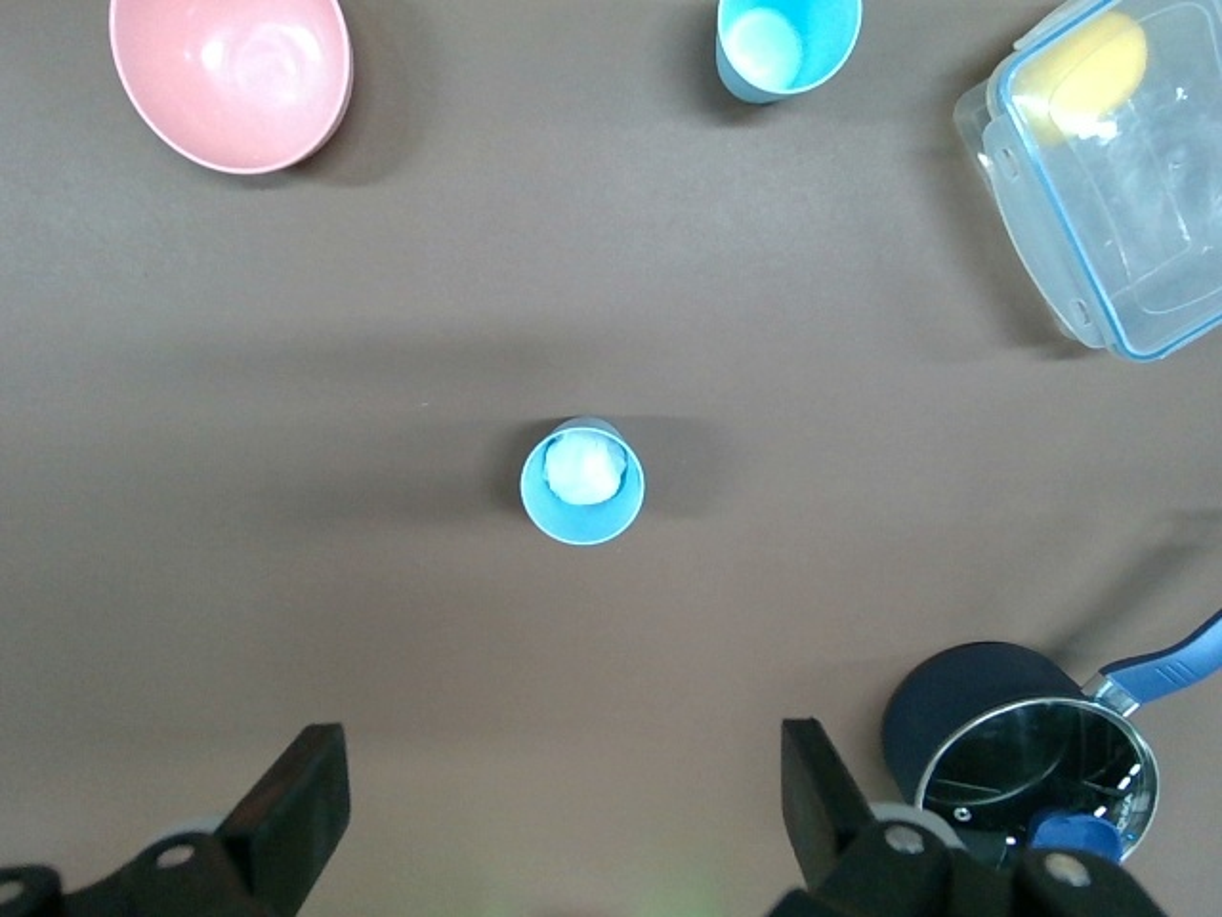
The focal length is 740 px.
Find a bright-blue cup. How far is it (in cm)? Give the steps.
Pixel: (778, 46)
Endpoints: (716, 51), (850, 51)
Size in pixels = 850 - 716 = 134 px
Physical size: about 7.6 cm
Distance = focal length * physical size / size in pixels = 740 * 7.6 / 134 = 42.0 cm
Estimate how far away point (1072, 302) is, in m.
0.452
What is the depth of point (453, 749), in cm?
59.9
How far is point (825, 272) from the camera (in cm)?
49.8
